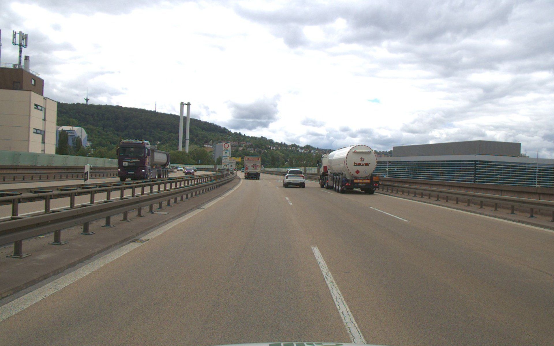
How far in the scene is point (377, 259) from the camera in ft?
27.7

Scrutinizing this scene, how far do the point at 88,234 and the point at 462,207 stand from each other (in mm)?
16314

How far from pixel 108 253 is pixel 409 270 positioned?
17.2 feet

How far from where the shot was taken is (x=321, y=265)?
769 cm

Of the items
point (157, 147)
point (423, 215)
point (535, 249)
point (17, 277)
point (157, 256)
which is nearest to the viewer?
point (17, 277)

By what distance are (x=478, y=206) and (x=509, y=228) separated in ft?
27.3

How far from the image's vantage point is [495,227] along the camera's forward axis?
1356 cm

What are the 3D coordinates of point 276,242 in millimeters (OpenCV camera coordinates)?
(-100, 1488, 9987)

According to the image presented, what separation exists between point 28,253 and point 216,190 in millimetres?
24964

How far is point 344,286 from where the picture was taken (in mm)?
6282

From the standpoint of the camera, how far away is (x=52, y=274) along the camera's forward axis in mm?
6592

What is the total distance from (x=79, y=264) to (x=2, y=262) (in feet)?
3.46

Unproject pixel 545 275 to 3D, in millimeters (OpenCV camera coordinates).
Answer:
(4128, 1564, 7280)

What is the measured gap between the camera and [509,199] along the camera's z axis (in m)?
17.8

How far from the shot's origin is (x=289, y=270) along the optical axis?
24.0 feet

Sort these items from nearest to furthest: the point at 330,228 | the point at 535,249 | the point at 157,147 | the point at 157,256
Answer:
the point at 157,256, the point at 535,249, the point at 330,228, the point at 157,147

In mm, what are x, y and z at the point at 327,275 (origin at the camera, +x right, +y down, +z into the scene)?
(694, 1499, 6968)

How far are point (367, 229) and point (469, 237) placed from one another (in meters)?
2.59

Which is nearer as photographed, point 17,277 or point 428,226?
point 17,277

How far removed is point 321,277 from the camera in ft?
22.2

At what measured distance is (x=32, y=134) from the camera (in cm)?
7971

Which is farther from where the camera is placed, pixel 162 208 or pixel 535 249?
pixel 162 208

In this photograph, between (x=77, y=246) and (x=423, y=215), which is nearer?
(x=77, y=246)
